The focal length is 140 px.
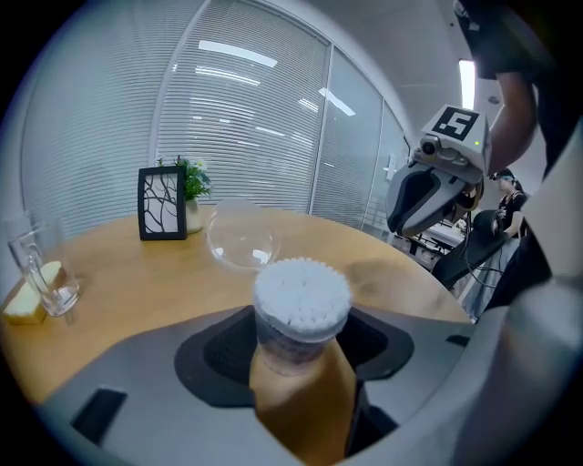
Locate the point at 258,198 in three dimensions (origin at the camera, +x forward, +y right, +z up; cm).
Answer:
(91.7, -24.5, 24.6)

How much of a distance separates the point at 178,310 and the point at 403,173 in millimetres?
334

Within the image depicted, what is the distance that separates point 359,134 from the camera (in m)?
1.236

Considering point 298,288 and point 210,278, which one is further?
point 210,278

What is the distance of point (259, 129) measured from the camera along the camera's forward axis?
0.738 meters

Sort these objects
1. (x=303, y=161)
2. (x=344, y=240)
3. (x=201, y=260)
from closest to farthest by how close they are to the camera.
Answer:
(x=201, y=260) → (x=344, y=240) → (x=303, y=161)

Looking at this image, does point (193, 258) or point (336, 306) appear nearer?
point (336, 306)

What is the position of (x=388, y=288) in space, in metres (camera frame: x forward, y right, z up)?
(0.188, 0.153, -0.087)

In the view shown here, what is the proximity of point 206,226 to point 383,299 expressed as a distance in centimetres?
43.8

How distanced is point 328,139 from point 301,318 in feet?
4.456

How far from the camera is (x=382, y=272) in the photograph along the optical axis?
0.233m

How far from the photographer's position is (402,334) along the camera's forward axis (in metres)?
0.042

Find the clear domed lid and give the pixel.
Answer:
(240, 236)

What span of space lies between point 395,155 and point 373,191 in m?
1.063

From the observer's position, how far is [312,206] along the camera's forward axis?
4.000ft

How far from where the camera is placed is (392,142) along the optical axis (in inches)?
67.83

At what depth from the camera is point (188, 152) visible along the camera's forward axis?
0.576 metres

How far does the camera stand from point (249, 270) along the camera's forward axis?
0.196 m
